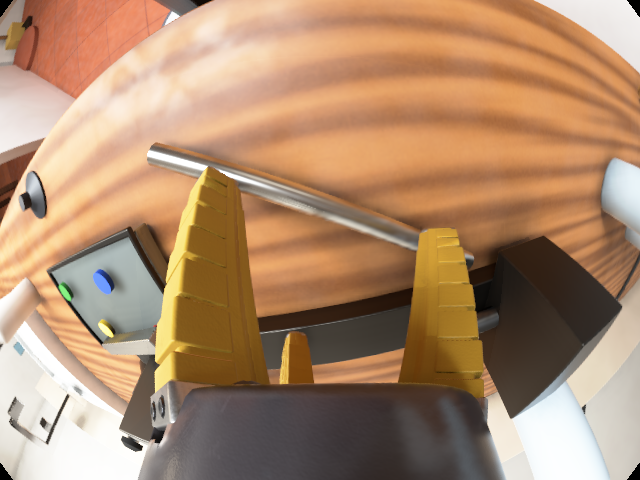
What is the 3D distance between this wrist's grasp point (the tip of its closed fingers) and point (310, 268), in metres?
0.036

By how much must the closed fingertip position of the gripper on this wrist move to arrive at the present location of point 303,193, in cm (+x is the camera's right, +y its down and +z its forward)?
(-0.8, -4.0, -0.5)

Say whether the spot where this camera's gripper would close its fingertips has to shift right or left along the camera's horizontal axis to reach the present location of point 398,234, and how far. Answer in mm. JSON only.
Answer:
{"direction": "right", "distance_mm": 50}

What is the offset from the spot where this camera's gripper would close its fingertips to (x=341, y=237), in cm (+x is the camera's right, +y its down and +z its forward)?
(1.5, -1.6, 2.3)

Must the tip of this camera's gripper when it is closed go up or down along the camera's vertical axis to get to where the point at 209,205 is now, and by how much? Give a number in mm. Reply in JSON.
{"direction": "up", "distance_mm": 26}

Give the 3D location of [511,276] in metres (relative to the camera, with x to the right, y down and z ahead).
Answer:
(0.139, 0.026, 0.129)

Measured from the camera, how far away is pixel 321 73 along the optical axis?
10.9cm

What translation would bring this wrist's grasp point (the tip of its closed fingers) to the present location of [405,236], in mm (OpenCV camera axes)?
(55, -16, 7)

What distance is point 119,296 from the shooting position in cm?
16.6

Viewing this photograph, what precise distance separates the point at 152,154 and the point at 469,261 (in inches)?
9.09

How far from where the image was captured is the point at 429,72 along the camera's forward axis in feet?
0.347

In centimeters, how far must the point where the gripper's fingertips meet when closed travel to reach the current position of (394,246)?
6.2

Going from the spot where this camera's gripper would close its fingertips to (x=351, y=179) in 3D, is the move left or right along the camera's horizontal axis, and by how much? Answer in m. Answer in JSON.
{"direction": "right", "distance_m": 0.020}

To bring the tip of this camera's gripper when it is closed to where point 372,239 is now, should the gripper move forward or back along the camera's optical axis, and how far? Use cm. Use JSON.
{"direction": "forward", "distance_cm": 2.5}

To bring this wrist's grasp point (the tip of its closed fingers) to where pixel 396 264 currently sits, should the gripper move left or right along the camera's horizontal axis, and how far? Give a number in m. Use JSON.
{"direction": "right", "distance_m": 0.059}

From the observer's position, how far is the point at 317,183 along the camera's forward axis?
0.140m

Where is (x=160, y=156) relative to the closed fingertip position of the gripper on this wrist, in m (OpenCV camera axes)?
(-0.095, -0.064, -0.023)

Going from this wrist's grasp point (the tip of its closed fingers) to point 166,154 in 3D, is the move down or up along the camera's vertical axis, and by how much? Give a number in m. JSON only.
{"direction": "up", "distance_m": 0.065}
